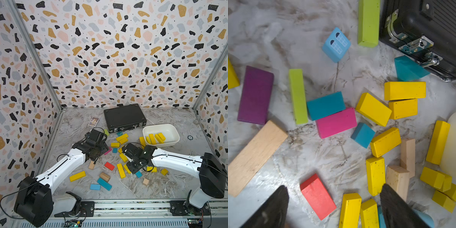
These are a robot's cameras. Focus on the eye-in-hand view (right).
What is the lateral distance, with direction, from the gripper tips to the red block @ x=318, y=195? Left 2.4 cm.
Along the gripper's forward direction, how far do the fingertips have left to the red block @ x=318, y=195? Roughly 5.7 cm.
Looking through the wrist camera, do I go up or down to face the red block @ x=318, y=195 head-on? Down.
